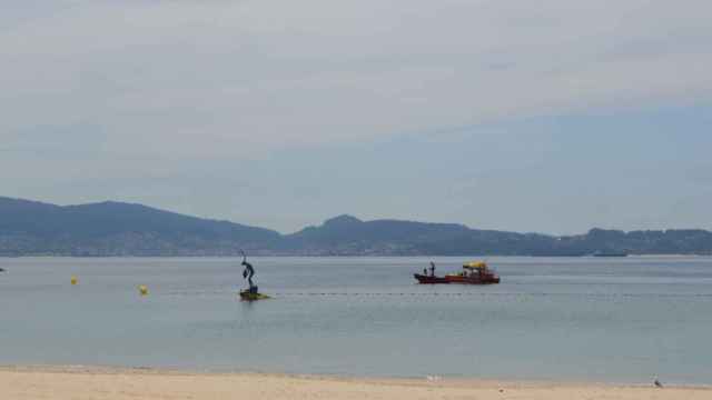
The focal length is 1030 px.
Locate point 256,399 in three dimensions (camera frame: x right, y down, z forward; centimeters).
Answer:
(-273, 548, 2822)

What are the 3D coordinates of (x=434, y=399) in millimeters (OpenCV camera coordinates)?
(2217, 5646, 29078)

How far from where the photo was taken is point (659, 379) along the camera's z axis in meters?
41.6

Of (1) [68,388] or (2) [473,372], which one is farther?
(2) [473,372]

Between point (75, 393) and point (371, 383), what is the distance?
1026cm

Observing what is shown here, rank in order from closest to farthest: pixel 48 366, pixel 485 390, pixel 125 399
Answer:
pixel 125 399 → pixel 485 390 → pixel 48 366

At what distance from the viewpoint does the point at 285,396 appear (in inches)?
1135

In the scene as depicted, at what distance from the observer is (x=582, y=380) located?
40.7 m

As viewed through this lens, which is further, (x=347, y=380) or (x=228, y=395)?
(x=347, y=380)

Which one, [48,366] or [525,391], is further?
[48,366]

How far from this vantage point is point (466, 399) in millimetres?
29031

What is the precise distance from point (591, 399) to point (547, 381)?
9.28m

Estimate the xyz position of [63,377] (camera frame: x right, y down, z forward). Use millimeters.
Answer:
(-9823, 5968, 34594)

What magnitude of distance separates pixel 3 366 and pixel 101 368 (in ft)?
13.1

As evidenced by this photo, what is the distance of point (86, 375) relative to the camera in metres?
35.7

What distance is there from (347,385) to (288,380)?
6.64ft

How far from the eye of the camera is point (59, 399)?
27547 millimetres

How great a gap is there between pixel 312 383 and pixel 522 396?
22.4 ft

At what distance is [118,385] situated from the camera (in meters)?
31.4

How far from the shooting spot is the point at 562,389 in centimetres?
3344

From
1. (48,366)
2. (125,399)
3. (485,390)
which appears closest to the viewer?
(125,399)

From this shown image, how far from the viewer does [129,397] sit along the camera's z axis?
92.0 ft

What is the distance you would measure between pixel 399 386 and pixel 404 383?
4.18 feet
